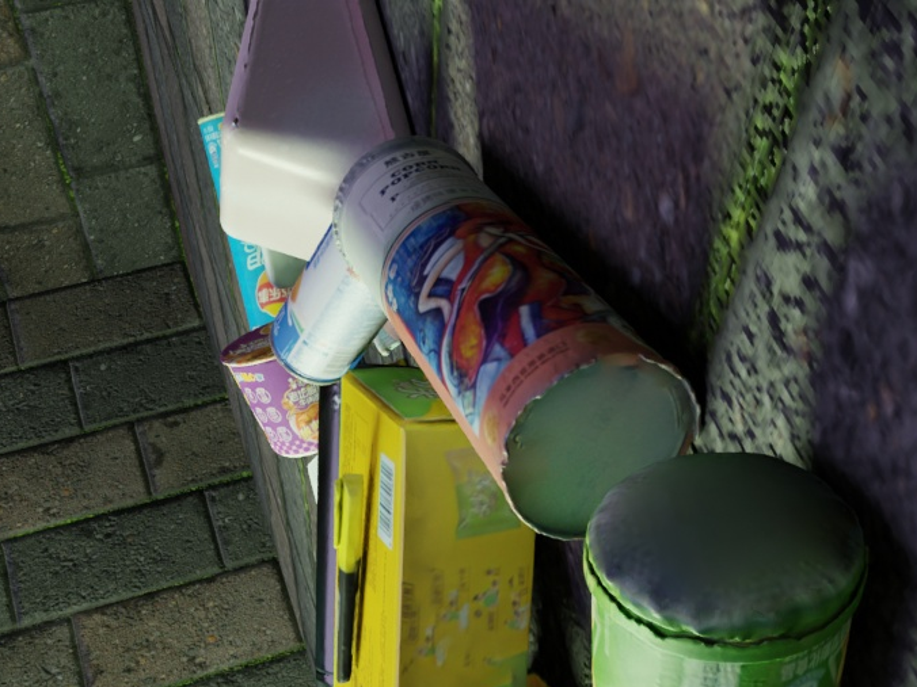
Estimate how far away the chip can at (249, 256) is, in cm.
112.8
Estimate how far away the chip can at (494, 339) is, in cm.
47.4
